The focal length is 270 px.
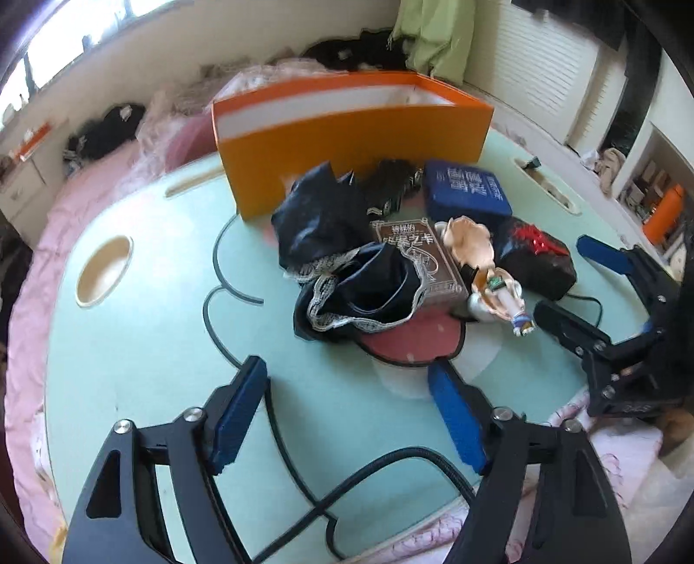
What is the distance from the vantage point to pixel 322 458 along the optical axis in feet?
0.336

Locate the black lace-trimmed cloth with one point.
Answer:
(360, 291)

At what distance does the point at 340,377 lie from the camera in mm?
122

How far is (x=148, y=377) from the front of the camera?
121 mm

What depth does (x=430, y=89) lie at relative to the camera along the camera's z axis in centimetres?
22.2

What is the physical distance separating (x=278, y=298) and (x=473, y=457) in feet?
0.402

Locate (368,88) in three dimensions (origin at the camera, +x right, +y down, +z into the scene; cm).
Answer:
(2.7, -22.9, 23.3)

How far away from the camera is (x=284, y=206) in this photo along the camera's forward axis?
11.9cm

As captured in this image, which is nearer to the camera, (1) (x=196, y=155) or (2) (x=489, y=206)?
(2) (x=489, y=206)

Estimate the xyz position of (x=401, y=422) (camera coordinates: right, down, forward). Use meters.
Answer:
(0.027, 0.060, 0.110)

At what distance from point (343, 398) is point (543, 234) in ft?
0.488

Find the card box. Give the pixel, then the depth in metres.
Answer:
[442, 276], 0.124 metres

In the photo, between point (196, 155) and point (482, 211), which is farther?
point (196, 155)

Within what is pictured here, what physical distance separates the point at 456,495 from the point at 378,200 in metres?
0.168

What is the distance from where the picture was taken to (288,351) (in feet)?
0.425

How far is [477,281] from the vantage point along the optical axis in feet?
0.391

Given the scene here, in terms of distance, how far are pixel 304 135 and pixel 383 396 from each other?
0.159 m

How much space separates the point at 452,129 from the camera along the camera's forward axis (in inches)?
6.91
